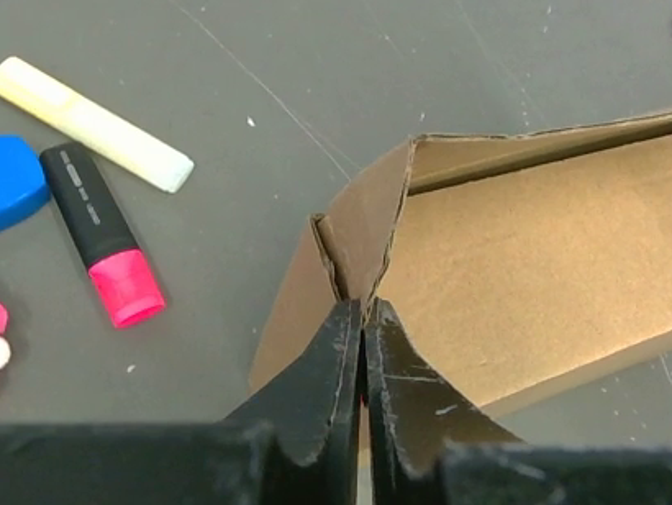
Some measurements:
**Edge to edge, how wide is the marker at [105, 241]? Roughly is fine.**
3 cm

**Wider than 5 cm? I mean the pink cap at [123, 277]. Write 1 for yes and 0 for no.**
0

**How far is it from the marker at [105, 241] over to the box at [541, 261]? Roughly is fine.**
22 cm

**Find the depth of the pink cap at [123, 277]. Roughly is fine.**
31 cm

